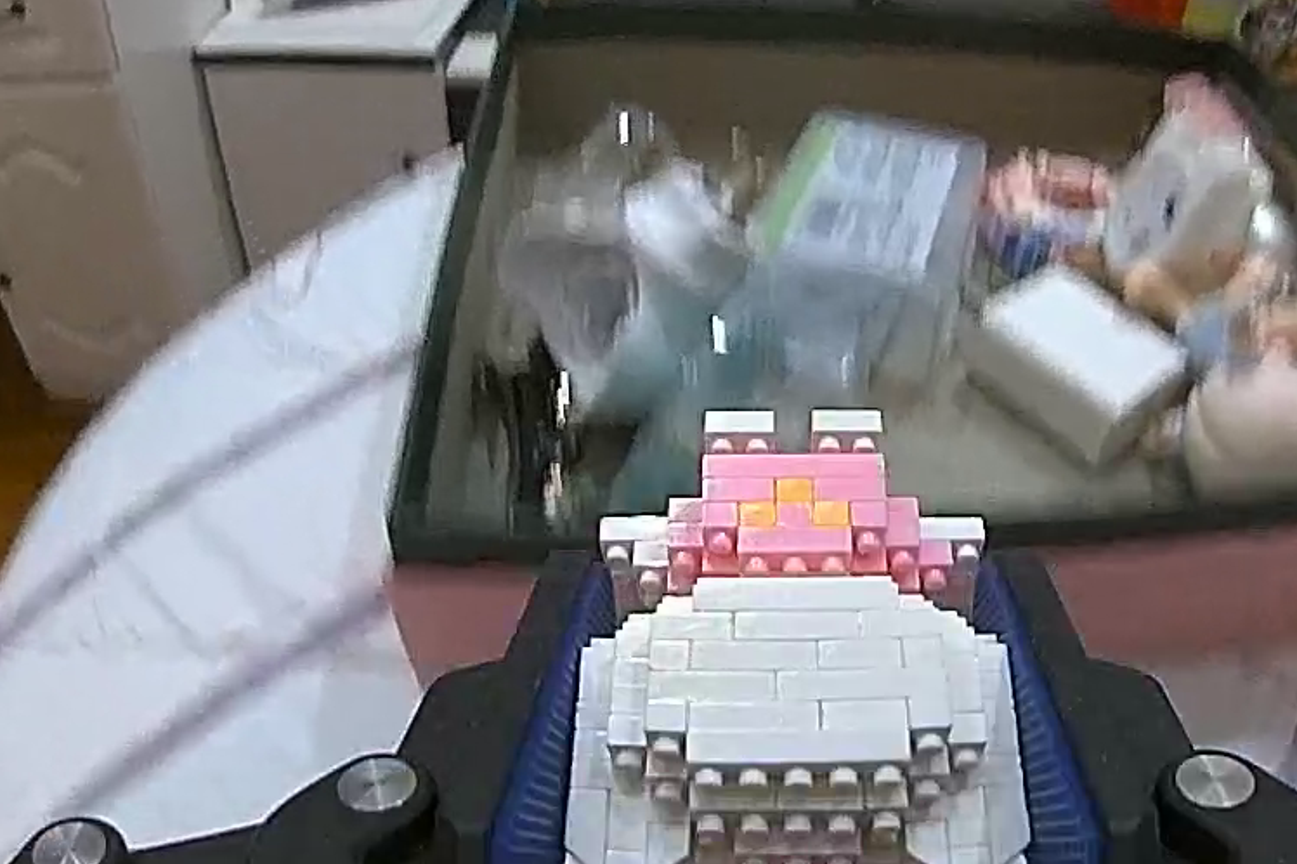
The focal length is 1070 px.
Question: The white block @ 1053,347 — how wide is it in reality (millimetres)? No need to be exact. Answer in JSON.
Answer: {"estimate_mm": 55}

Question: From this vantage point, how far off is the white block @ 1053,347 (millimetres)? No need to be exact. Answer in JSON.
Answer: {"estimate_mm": 281}

